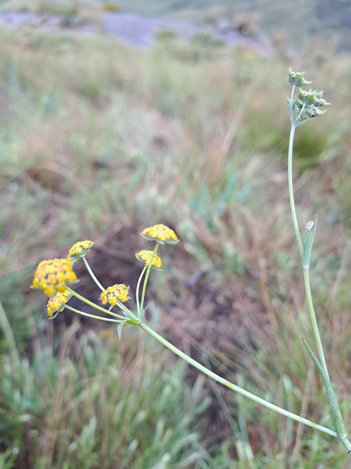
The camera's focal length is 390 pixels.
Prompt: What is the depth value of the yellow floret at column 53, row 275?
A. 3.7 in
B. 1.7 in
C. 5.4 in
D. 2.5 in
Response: A. 3.7 in

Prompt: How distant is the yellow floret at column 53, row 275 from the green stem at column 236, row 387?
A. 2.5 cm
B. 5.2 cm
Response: B. 5.2 cm

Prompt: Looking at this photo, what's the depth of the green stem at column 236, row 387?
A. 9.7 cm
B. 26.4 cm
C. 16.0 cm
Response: A. 9.7 cm

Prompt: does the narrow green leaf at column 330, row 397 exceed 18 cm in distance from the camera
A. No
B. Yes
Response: A. No

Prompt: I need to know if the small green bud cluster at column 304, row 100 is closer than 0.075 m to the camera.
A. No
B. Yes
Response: A. No

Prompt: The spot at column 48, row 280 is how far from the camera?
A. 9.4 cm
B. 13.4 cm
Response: A. 9.4 cm

